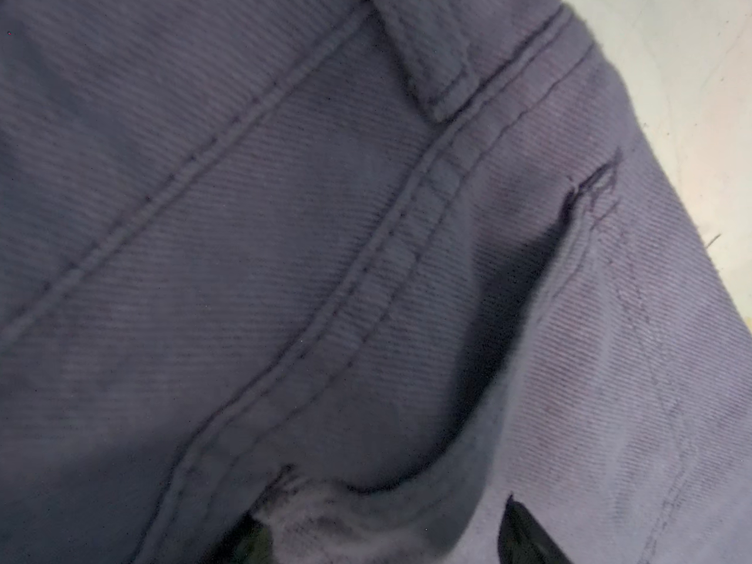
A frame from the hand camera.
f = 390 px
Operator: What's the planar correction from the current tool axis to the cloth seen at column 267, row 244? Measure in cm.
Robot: You'd move 2.5 centimetres to the left and 5.8 centimetres up.
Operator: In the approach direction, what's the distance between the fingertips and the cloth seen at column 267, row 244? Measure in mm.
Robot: About 11 millimetres, forward only.
